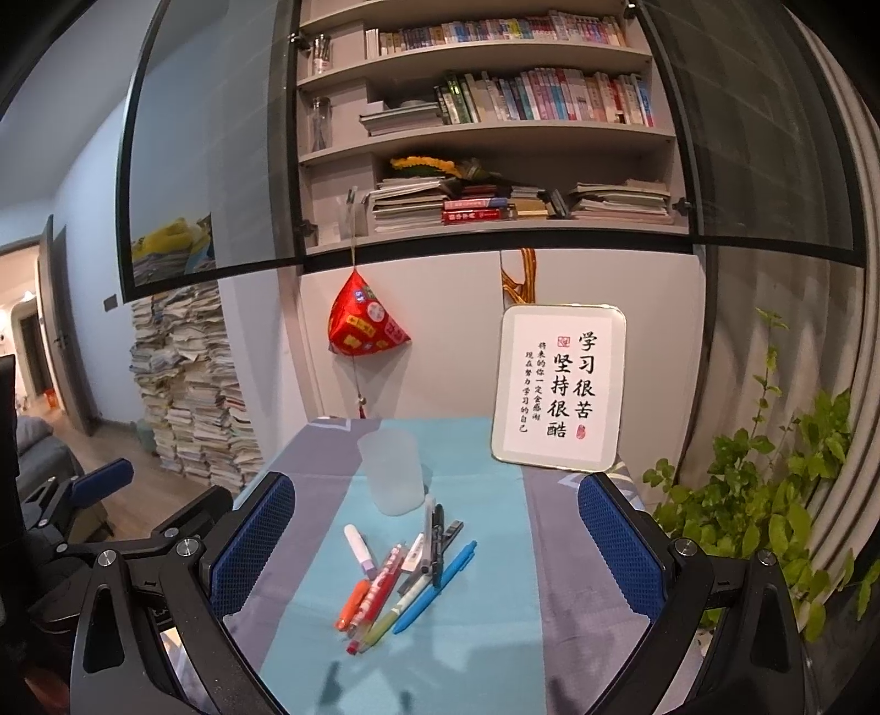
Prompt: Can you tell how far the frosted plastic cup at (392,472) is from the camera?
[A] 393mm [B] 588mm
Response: A

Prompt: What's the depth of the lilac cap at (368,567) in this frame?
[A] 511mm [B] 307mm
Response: B

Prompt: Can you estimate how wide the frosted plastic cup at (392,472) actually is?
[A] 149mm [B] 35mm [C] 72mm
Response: C

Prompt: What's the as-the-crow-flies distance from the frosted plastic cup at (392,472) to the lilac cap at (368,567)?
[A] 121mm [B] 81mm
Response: A

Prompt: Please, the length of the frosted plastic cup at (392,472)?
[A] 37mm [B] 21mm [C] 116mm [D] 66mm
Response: C

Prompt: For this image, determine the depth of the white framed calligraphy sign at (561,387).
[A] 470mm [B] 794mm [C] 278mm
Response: A

